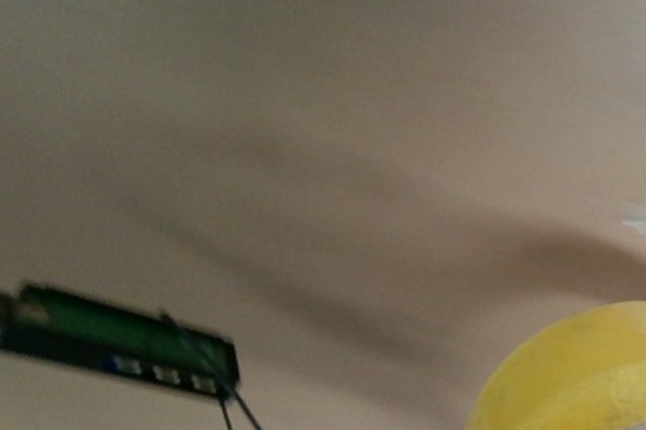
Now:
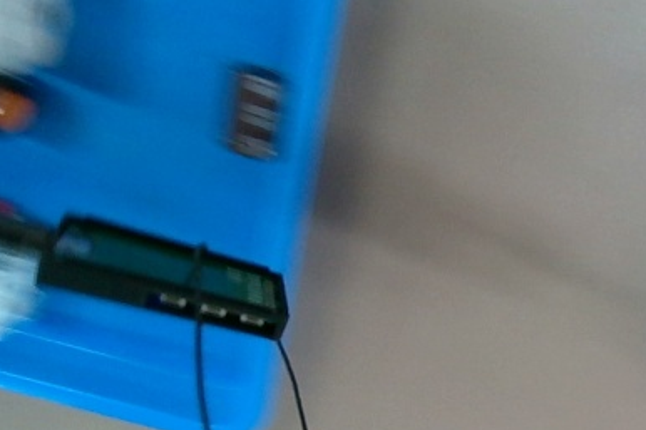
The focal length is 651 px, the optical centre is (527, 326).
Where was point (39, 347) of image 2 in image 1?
out of view
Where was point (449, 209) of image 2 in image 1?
out of view
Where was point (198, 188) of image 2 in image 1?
out of view
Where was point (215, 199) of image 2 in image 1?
out of view
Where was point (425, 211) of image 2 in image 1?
out of view
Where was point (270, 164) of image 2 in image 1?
out of view
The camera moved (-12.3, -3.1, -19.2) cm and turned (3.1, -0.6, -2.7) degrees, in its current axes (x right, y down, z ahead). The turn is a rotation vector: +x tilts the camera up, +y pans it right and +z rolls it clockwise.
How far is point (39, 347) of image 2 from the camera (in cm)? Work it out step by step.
Match in image 1: out of view, so can't triangulate
Estimated depth ≈ 41.3 cm
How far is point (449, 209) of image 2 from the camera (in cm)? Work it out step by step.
Match in image 1: out of view, so can't triangulate
Estimated depth ≈ 37.9 cm
